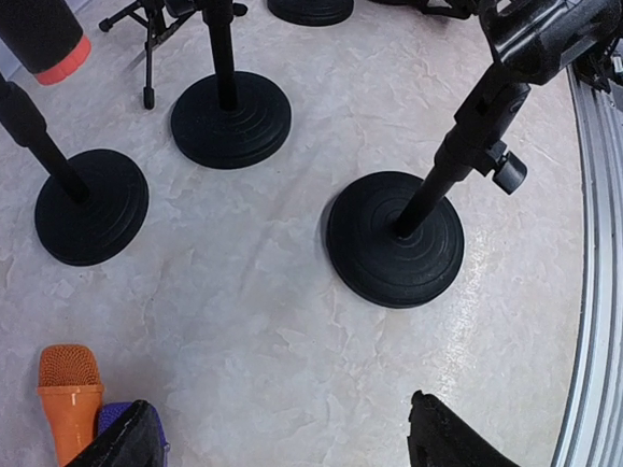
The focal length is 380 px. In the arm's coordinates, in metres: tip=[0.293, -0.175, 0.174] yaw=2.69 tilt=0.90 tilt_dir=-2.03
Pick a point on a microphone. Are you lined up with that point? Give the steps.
Microphone: at (24, 6)
Going straight down, the gripper lands at: (285, 407)
Gap right in the picture ≈ -0.101 m
Gap up in the picture ≈ 0.138 m
Picture right, in the arm's axes = (cos(yaw), sin(yaw)) = (cos(2.69), sin(2.69)) = (-0.900, 0.436)
Picture up, in the arm's axes = (-sin(yaw), cos(yaw)) = (-0.436, -0.900)
Move = gap right * picture right + gap up * picture up = -0.101 * (-0.900, 0.436) + 0.138 * (-0.436, -0.900) = (0.031, -0.168) m
Goal = tip + move = (0.293, -0.175) + (0.031, -0.168) = (0.324, -0.343) m
Distance to move = sqrt(0.031^2 + (-0.168)^2) = 0.171 m
Lined up (within 0.02 m)? 0.171 >= 0.02, so no
